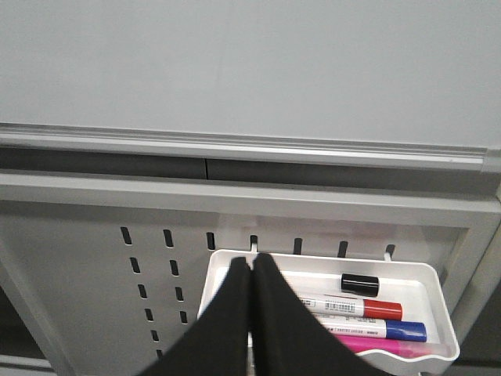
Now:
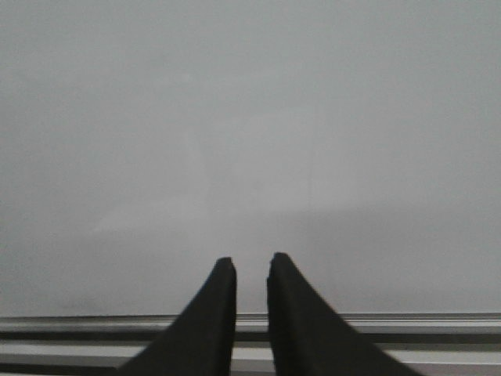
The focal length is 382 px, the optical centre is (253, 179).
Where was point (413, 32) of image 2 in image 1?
out of view
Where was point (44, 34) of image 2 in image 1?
out of view
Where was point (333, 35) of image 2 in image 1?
out of view
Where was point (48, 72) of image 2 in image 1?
out of view
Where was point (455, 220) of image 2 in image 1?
[373, 30]
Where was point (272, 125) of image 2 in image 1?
out of view
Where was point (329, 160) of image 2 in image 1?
out of view
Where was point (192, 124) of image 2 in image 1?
out of view
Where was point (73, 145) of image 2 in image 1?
out of view
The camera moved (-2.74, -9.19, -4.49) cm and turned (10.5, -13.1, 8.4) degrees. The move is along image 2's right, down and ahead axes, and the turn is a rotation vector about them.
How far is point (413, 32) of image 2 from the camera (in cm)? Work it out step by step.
Same point in image 1: out of view, so can't triangulate
Depth ≈ 22.3 cm
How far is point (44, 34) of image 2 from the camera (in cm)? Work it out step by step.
Same point in image 1: out of view, so can't triangulate
Depth ≈ 26.9 cm
